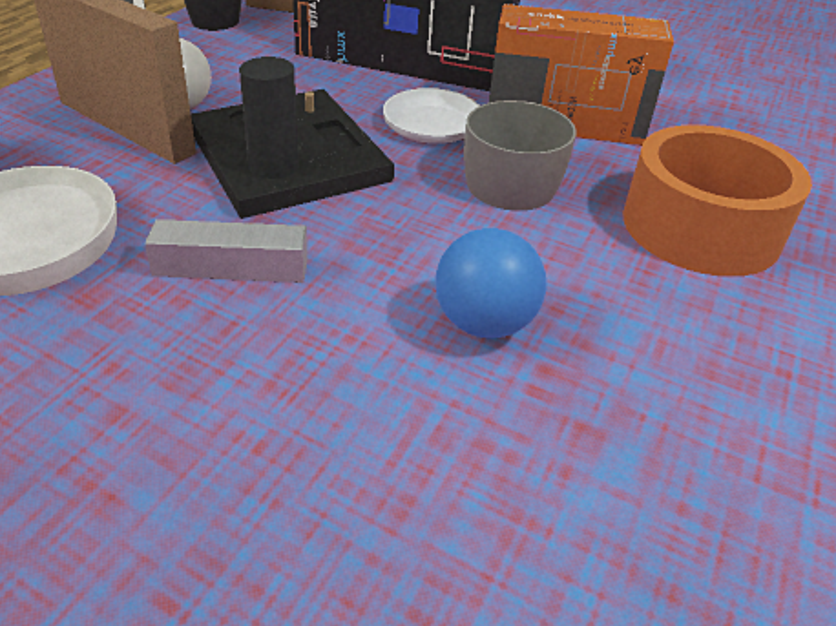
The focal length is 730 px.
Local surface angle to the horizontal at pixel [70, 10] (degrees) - 90°
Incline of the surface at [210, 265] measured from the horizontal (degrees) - 90°
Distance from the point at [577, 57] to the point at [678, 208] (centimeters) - 15.3 cm
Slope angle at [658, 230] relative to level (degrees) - 90°
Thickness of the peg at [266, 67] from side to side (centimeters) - 3.4 cm
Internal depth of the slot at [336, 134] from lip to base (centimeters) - 0.5 cm
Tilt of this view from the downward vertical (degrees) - 47°
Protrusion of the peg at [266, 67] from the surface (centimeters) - 6.9 cm
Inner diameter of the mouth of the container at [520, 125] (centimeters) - 6.7 cm
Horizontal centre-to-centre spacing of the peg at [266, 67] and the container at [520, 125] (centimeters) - 16.1 cm
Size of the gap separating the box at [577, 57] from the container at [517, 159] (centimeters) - 4.4 cm
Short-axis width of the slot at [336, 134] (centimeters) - 2.1 cm
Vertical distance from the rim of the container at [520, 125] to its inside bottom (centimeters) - 4.3 cm
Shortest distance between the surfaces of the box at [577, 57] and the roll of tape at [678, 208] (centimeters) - 5.4 cm
